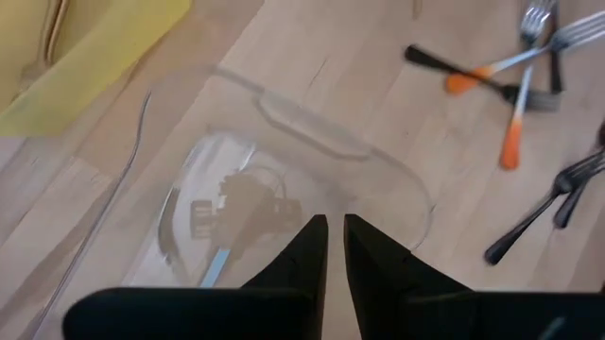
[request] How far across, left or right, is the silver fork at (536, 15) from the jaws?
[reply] Right by 24.0 cm
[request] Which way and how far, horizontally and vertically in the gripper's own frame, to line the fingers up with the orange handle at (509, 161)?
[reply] Right by 20.2 cm, then down by 4.1 cm
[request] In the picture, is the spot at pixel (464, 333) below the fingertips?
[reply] Yes
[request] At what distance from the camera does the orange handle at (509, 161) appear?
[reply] Approximately 31.8 cm
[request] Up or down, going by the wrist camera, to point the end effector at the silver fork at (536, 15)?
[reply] Up
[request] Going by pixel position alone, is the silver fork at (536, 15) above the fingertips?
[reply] Yes
